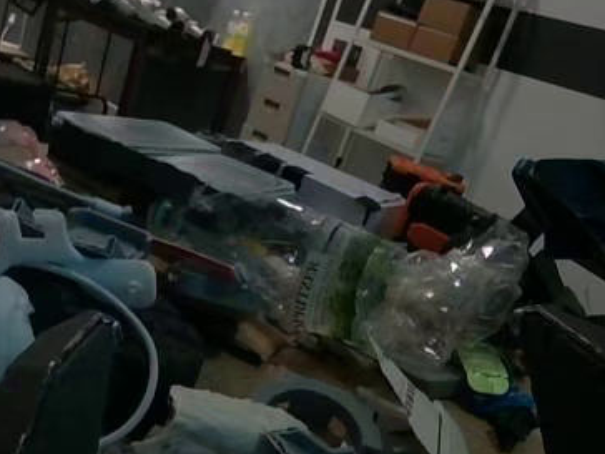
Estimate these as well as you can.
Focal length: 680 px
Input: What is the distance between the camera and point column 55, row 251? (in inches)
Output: 11.7
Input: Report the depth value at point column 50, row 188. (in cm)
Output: 38.8
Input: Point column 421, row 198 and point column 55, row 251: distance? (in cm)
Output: 42.3
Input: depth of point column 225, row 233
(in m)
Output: 0.452
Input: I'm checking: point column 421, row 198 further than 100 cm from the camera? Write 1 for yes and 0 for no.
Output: 0
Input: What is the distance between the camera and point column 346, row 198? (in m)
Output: 0.653
